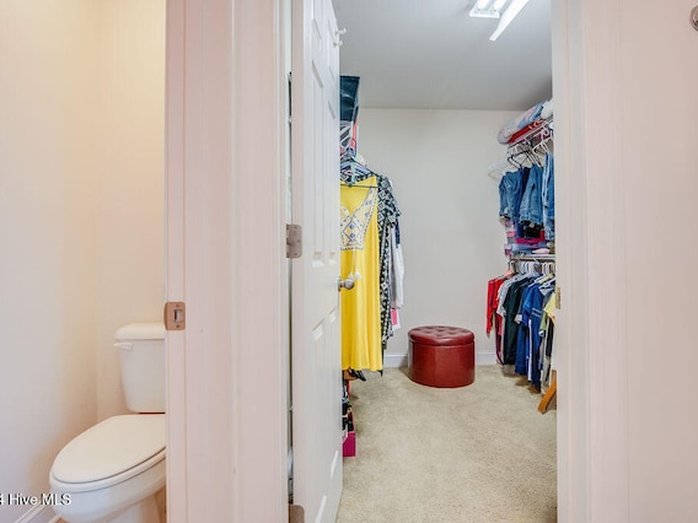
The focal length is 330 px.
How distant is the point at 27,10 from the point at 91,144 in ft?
1.60

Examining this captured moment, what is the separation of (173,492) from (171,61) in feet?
3.02

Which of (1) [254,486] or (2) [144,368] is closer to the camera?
(1) [254,486]

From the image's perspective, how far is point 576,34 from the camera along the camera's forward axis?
830 millimetres

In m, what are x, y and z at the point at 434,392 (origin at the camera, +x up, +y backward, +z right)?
(-1.01, -2.55, 0.66)

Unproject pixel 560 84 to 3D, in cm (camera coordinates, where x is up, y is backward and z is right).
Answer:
(47, -87, 56)

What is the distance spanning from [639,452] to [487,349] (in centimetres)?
250

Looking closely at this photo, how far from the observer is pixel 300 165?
867 millimetres

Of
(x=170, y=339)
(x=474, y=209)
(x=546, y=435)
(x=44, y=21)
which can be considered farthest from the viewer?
(x=474, y=209)

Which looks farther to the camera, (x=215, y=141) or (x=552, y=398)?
(x=552, y=398)

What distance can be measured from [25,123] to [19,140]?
0.07 meters

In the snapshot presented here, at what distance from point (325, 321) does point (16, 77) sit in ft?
4.54

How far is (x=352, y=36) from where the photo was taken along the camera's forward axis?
206 cm

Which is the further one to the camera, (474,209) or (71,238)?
(474,209)

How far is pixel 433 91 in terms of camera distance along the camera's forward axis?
2.81 metres

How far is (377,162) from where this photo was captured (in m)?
3.20

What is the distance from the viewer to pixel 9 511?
1.11 meters

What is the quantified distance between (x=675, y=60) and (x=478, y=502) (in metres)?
1.63

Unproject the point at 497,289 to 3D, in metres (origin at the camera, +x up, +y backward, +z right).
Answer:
(-0.26, -3.04, 1.37)

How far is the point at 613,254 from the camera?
0.81 meters

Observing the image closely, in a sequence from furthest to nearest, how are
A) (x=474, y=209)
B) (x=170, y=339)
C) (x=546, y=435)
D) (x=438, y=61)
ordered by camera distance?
(x=474, y=209), (x=438, y=61), (x=546, y=435), (x=170, y=339)

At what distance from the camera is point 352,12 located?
187 centimetres

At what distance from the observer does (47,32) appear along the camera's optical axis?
1.29 meters
